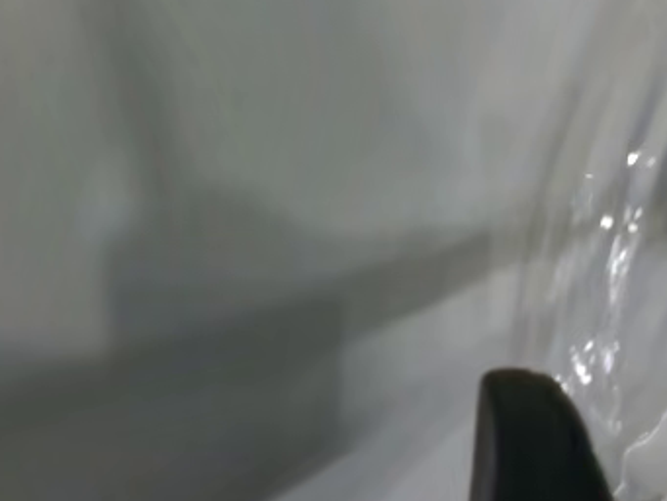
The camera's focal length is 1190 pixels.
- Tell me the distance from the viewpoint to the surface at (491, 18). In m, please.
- Close to 0.138 metres.
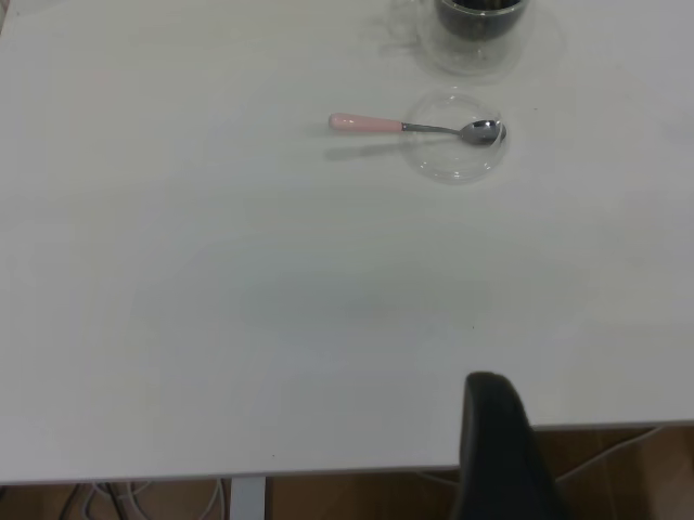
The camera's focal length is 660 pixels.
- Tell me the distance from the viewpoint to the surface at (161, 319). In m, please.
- Close to 0.496 metres.
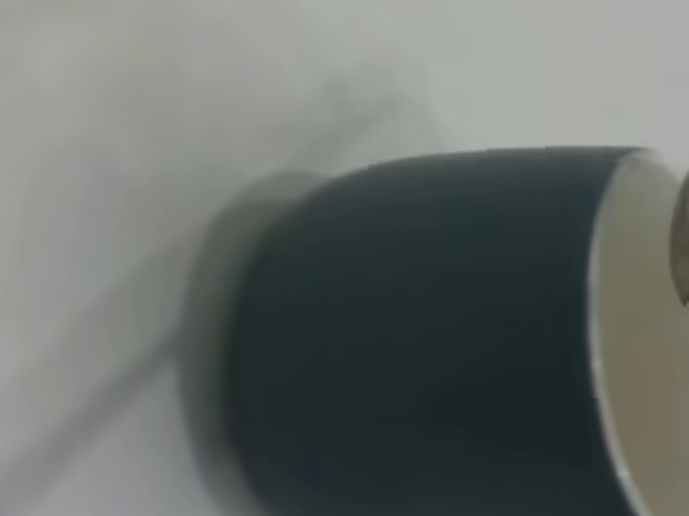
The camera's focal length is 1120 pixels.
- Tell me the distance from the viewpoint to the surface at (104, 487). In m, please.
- Close to 0.218 metres.
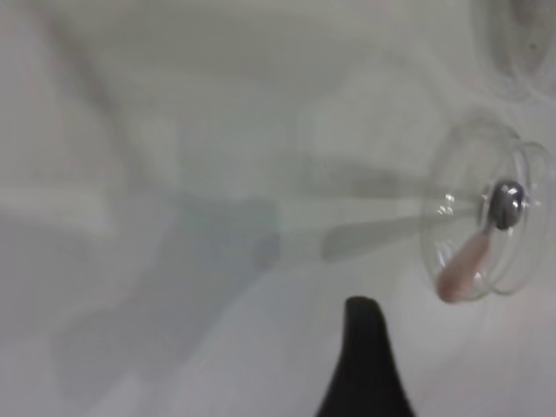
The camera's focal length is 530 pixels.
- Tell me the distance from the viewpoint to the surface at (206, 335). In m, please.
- Close to 0.174 metres.
